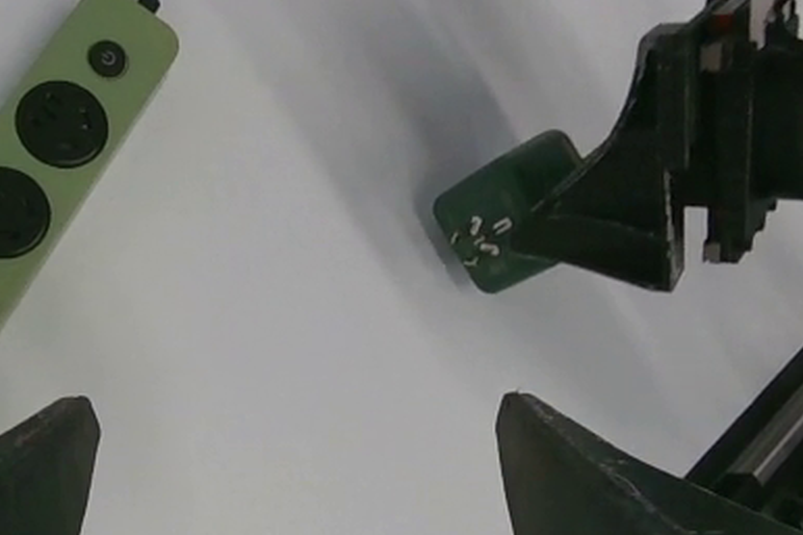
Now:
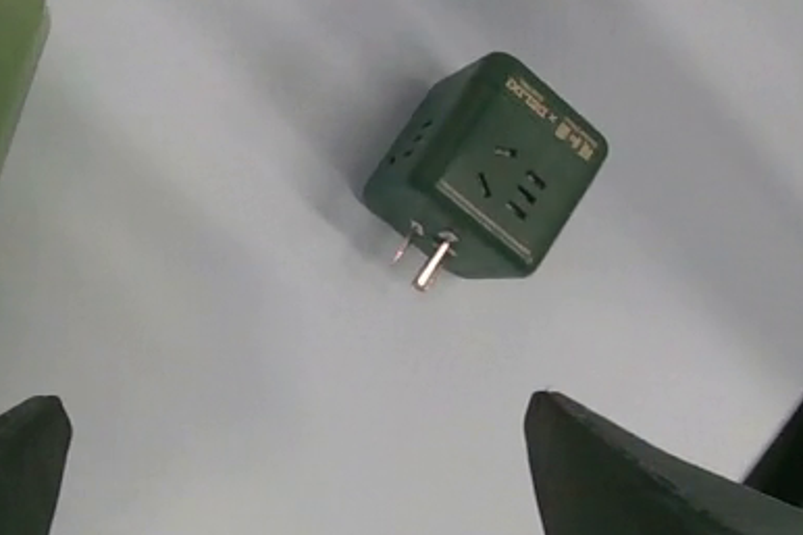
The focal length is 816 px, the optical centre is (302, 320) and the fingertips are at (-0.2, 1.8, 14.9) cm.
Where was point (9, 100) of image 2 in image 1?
[137, 110]
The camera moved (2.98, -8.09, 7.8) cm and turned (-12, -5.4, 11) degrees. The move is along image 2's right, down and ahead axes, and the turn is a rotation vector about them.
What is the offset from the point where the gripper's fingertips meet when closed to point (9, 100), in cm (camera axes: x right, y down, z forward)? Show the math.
Same point in image 1: (137, 110)
Lens distortion: small
Corrected for the turn = (137, 110) rotated by (12, 5.4, -11) degrees = (150, -48)
Disparity in y = -48 - 100 = -148 px
Pixels from centre = -48 - 320 = -368 px
Depth = (focal length * move down - pixels from centre * move ahead) / disparity = (816 * (-8.09) - (-368) * 7.8) / (-148) = (-6601.44 - (-2870.4)) / (-148) = -3731.04 / (-148) = 25.2 cm
Right of the camera = (x - centre x) * depth / focal length = (9 - 302) * 25.2 / 816 = -9.0 cm
Down from the camera = (y - centre y) * depth / focal length = (100 - 320) * 25.2 / 816 = -6.8 cm
From the fingertips = (right, down, depth) - fingertips = (-9.0, -6.8, 25.2) - (-0.2, 1.8, 14.9) = (-8.8, -8.6, 10.3) cm
Between the fingers? no
